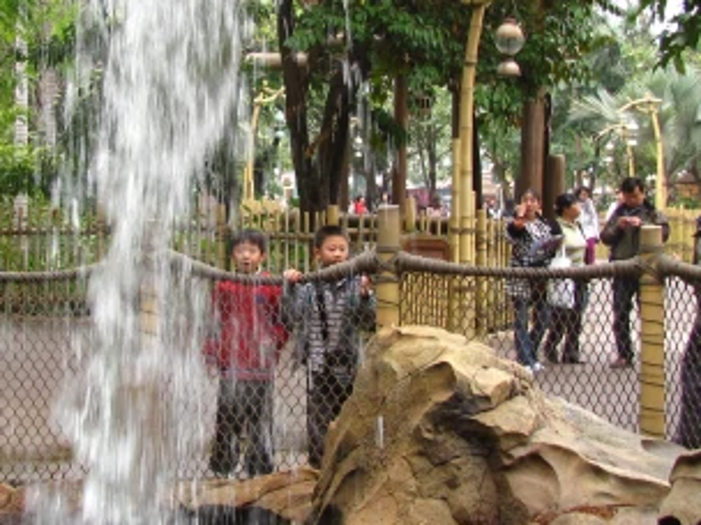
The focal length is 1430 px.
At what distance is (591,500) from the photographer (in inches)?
216

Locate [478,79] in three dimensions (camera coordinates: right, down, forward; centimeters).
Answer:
(153, -221, 1733)

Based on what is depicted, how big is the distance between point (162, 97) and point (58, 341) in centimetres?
482

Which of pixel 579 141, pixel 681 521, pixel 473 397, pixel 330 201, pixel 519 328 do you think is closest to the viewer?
pixel 681 521

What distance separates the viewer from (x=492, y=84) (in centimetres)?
1736

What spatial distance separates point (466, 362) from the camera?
19.2 ft

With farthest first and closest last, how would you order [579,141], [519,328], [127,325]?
1. [579,141]
2. [519,328]
3. [127,325]

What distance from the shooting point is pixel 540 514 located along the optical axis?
5.44m

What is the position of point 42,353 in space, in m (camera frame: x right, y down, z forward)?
(-2.18, 0.65, 10.10)

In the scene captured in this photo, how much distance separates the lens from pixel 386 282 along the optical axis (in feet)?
22.9

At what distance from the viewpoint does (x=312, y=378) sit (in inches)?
283

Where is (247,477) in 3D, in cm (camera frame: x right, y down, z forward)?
(-52, 109, 734)

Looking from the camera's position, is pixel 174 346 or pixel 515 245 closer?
pixel 174 346

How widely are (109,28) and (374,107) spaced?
3656 millimetres

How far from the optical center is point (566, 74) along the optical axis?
18119mm

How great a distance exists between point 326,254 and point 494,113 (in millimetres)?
11302

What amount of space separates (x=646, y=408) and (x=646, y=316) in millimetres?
428

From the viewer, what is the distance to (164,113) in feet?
47.7

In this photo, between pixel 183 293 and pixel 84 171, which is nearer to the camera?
pixel 183 293

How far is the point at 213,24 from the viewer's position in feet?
45.9

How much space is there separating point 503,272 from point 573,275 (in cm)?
34

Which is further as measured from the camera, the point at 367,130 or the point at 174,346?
the point at 367,130

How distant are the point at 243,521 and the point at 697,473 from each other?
3284 millimetres
